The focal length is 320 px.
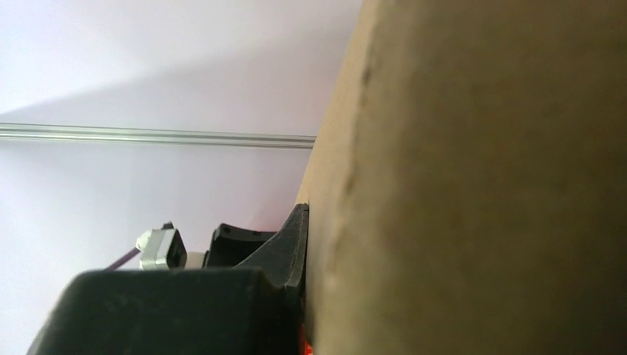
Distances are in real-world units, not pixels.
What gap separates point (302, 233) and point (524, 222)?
0.219 feet

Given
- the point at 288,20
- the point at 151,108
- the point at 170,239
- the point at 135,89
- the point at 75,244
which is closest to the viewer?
the point at 170,239

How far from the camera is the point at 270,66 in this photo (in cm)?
56.5

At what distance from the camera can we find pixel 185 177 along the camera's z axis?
854 mm

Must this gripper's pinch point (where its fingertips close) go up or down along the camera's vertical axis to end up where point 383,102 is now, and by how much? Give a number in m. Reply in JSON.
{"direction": "up", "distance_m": 0.032}

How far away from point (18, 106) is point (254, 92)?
53.4 centimetres

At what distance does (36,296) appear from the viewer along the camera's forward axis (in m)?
0.739

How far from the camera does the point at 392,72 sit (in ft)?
0.201

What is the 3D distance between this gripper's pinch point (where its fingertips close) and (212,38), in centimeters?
44.0

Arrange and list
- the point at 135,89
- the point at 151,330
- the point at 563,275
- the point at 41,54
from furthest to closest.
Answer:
1. the point at 135,89
2. the point at 41,54
3. the point at 563,275
4. the point at 151,330

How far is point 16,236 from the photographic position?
758 millimetres

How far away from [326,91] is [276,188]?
343 millimetres

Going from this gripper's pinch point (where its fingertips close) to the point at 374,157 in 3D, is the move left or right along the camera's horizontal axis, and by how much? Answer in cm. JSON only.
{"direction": "right", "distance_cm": 1.8}

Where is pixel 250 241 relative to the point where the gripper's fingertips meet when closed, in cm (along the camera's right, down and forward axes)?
(-5.8, 5.2, 19.1)

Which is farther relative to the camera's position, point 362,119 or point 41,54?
point 41,54

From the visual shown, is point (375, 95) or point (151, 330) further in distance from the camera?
point (375, 95)

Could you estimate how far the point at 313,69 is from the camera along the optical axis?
1.890 ft

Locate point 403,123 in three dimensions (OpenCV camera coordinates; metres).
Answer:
(0.017, -0.010, 0.059)

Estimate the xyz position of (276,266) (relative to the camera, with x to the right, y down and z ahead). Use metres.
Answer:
(-0.008, 0.023, 0.079)

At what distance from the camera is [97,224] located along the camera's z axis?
0.793 m

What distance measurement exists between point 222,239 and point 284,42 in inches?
13.13

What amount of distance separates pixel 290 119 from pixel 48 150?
0.629 meters

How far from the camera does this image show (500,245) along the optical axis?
5.2 cm

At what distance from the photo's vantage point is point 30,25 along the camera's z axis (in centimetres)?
46.8

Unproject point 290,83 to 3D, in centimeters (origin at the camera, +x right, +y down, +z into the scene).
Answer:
(-3.9, -18.1, 62.0)

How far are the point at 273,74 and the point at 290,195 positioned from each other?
39.2 cm
